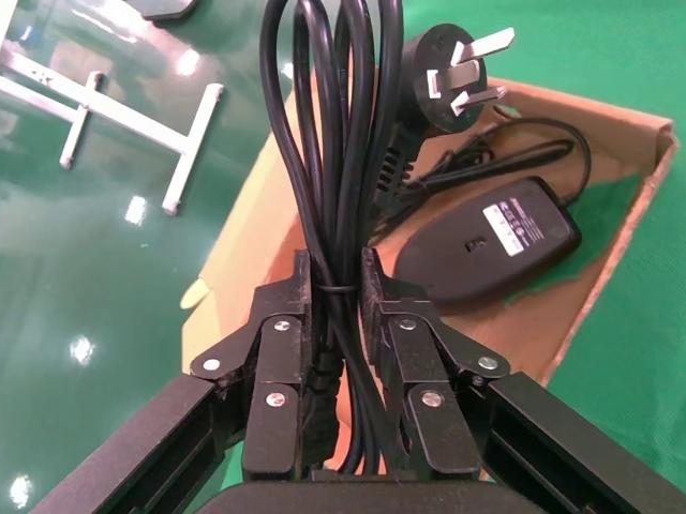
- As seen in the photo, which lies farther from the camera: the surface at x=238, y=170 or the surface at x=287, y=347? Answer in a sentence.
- Checking the surface at x=238, y=170 against the surface at x=287, y=347, the farther from the camera turns out to be the surface at x=238, y=170.
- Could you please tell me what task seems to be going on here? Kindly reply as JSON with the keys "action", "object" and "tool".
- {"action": "holding a bundled cable over an open container", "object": "black power cable", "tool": "black two-jaw gripper"}
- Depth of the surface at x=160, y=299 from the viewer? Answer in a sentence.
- Relative to the camera, the surface at x=160, y=299 sits at a depth of 150.9 cm.
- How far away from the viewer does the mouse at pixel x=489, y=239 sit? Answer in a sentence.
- The distance between the lens and the mouse at pixel x=489, y=239 is 29.1 cm.
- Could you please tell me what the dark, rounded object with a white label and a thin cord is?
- An upside-down computer mouse
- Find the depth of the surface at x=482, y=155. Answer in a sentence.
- The range from the camera to the surface at x=482, y=155 is 31.7 cm.
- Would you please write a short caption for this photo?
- Gripper holding a bundled black power cable
